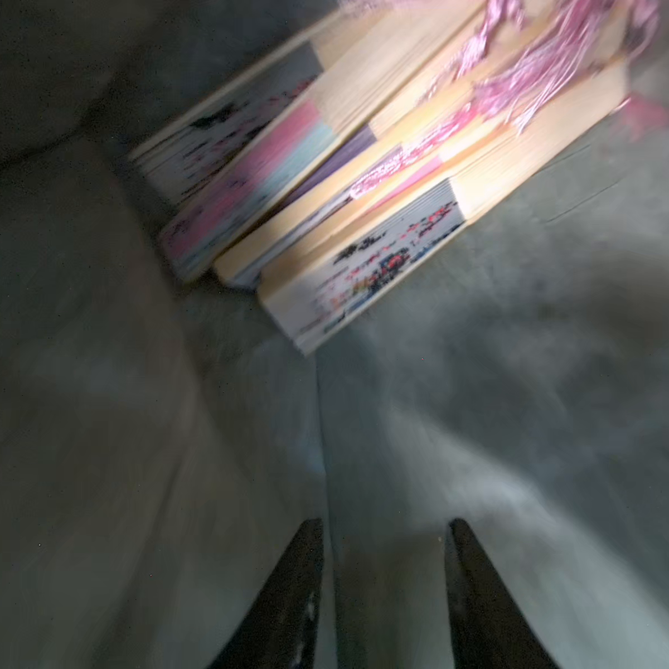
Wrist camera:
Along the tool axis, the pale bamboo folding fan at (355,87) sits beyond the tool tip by 14.3 centimeters.
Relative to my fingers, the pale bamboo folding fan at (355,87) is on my left.
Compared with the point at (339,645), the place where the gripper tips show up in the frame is higher.
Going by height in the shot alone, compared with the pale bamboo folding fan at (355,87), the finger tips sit lower.
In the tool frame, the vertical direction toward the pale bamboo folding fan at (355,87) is up.
